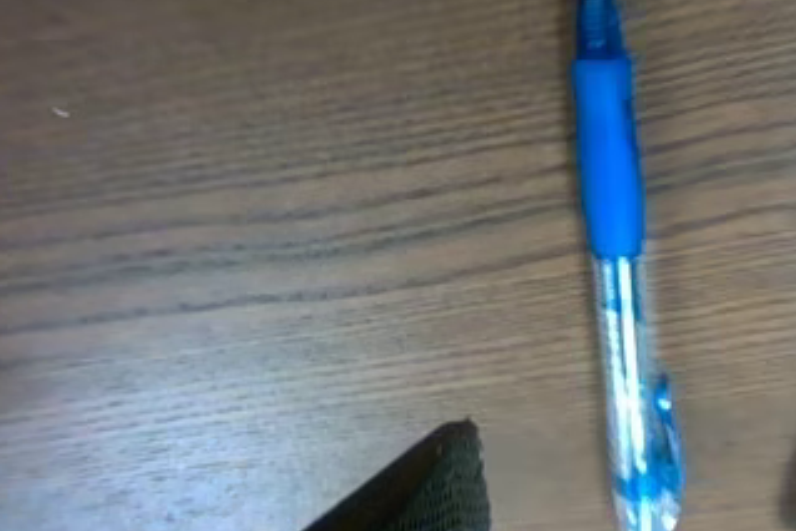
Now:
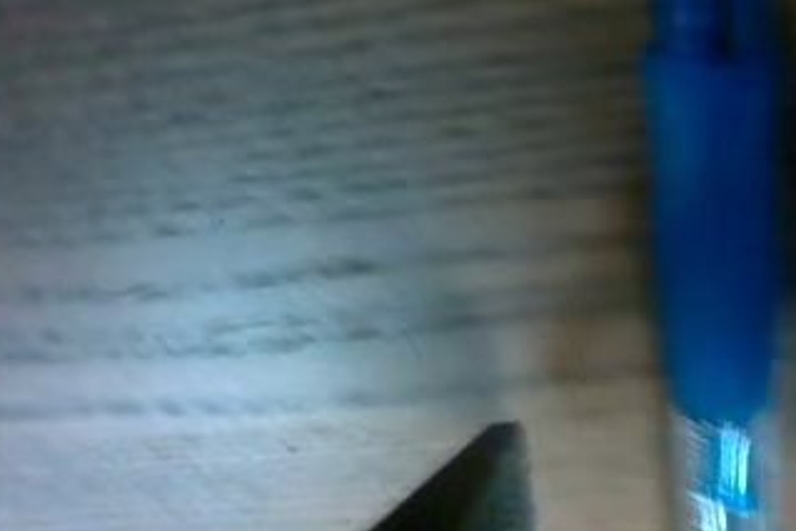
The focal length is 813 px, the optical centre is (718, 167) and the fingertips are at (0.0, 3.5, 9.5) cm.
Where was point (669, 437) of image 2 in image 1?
[593, 283]
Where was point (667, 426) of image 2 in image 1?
[591, 277]
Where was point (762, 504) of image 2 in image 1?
[643, 320]
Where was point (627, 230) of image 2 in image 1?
[565, 162]
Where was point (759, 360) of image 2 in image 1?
[638, 222]
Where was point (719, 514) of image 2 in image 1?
[619, 325]
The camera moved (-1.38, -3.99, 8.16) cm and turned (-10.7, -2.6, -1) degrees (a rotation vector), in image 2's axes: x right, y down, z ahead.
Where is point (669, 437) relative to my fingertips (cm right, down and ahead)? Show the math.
In image 1: (593, 283)
Lens distortion: small
With the camera's turn undone = (593, 283) rotated by (10.7, 2.6, 1) degrees = (631, 128)
Disparity in y = 128 - 437 = -309 px
Pixels from centre = 128 - 167 = -39 px
Depth = (focal length * move down - pixels from centre * move ahead) / disparity = (813 * (-3.99) - (-39) * 8.16) / (-309) = (-3243.87 - (-318.24)) / (-309) = -2925.63 / (-309) = 9.5 cm
Right of the camera = (x - centre x) * depth / focal length = (669 - 718) * 9.5 / 813 = -0.6 cm
Down from the camera = (y - centre y) * depth / focal length = (437 - 167) * 9.5 / 813 = 3.2 cm
Offset = (right, down, depth) - fingertips = (-0.6, 3.2, 9.5) - (0.0, 3.5, 9.5) = (-0.6, -0.3, 0.0) cm
Between the fingers? yes
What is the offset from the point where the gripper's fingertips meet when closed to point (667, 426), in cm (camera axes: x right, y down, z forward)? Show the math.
In image 1: (591, 277)
Lens distortion: small
With the camera's turn undone = (591, 277) rotated by (10.7, 2.6, 1) degrees = (629, 122)
Disparity in y = 122 - 426 = -304 px
Pixels from centre = 122 - 167 = -45 px
Depth = (focal length * move down - pixels from centre * move ahead) / disparity = (813 * (-3.99) - (-45) * 8.16) / (-304) = (-3243.87 - (-367.2)) / (-304) = -2876.67 / (-304) = 9.5 cm
Right of the camera = (x - centre x) * depth / focal length = (667 - 718) * 9.5 / 813 = -0.6 cm
Down from the camera = (y - centre y) * depth / focal length = (426 - 167) * 9.5 / 813 = 3.0 cm
Offset = (right, down, depth) - fingertips = (-0.6, 3.0, 9.5) - (0.0, 3.5, 9.5) = (-0.6, -0.5, 0.0) cm
Between the fingers? yes
